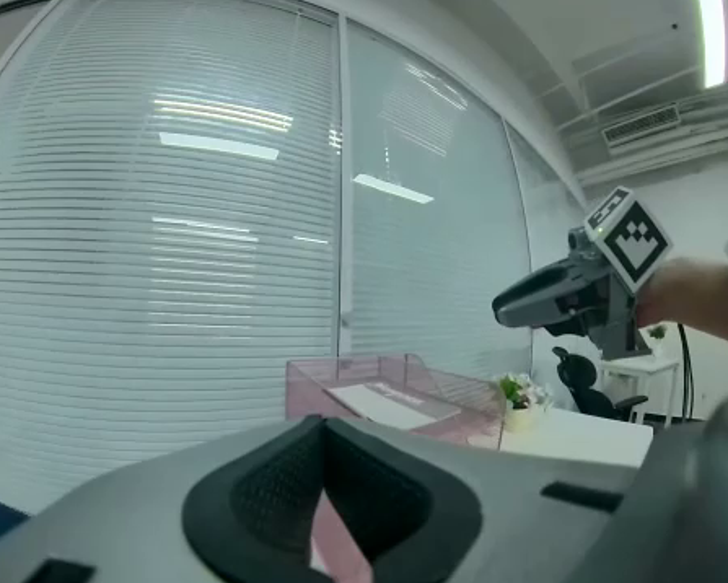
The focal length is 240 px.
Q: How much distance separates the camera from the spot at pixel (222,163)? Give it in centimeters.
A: Approx. 47.9 centimeters.
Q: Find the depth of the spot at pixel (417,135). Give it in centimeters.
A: Approx. 85.0 centimeters.
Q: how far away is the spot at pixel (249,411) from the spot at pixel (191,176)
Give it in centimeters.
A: Approx. 54.4 centimeters.
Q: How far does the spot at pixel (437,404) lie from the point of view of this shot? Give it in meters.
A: Approx. 0.375 meters.
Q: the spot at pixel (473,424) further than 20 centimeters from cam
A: Yes.
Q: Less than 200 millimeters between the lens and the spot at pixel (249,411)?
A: No.
